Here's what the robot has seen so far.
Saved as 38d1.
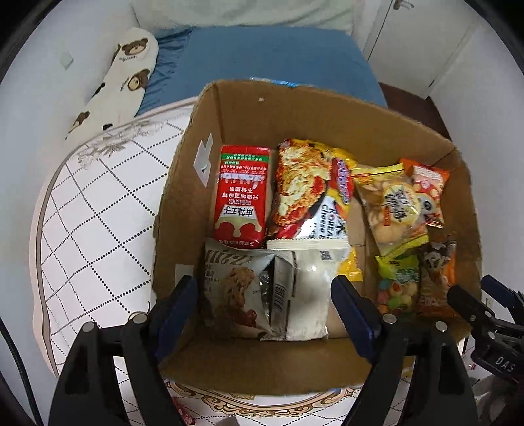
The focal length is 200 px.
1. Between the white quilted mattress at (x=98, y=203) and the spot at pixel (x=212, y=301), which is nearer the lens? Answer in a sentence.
When the spot at pixel (x=212, y=301) and the white quilted mattress at (x=98, y=203) are compared by distance to the camera, the closer is the spot at pixel (x=212, y=301).
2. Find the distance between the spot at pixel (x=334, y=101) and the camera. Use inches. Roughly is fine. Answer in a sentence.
The spot at pixel (x=334, y=101) sits 6 inches from the camera.
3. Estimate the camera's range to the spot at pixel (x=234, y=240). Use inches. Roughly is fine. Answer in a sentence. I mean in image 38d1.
The camera depth at the spot at pixel (x=234, y=240) is 8 inches.
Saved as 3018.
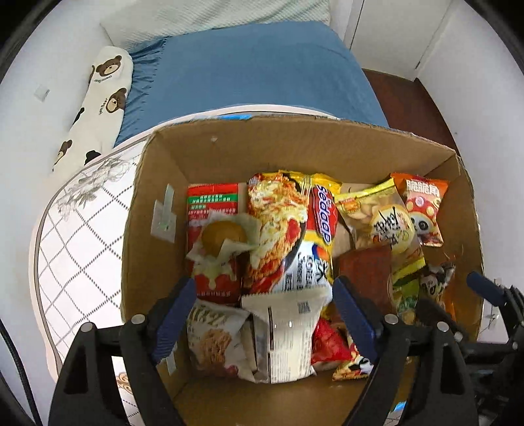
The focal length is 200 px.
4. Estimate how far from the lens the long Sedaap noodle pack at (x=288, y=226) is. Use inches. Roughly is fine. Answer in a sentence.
From the lens, the long Sedaap noodle pack at (x=288, y=226) is about 7 inches away.
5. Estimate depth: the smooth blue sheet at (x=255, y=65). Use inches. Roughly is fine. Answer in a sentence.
The smooth blue sheet at (x=255, y=65) sits 28 inches from the camera.
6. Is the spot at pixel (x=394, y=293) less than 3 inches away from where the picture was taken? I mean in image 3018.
nope
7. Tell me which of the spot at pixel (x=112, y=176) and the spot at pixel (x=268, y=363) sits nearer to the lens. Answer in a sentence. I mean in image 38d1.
Between the spot at pixel (x=112, y=176) and the spot at pixel (x=268, y=363), the one closer to the camera is the spot at pixel (x=268, y=363).
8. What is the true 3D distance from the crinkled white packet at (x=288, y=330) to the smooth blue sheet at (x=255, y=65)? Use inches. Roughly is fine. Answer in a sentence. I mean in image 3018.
Taking depth into account, the crinkled white packet at (x=288, y=330) and the smooth blue sheet at (x=255, y=65) are 38 inches apart.
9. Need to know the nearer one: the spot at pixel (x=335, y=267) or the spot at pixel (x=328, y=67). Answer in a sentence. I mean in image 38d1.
Between the spot at pixel (x=335, y=267) and the spot at pixel (x=328, y=67), the one closer to the camera is the spot at pixel (x=335, y=267).
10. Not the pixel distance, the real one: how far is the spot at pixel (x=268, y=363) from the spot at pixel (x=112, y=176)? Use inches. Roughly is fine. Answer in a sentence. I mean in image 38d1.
From the spot at pixel (x=268, y=363) to the spot at pixel (x=112, y=176) it is 11 inches.
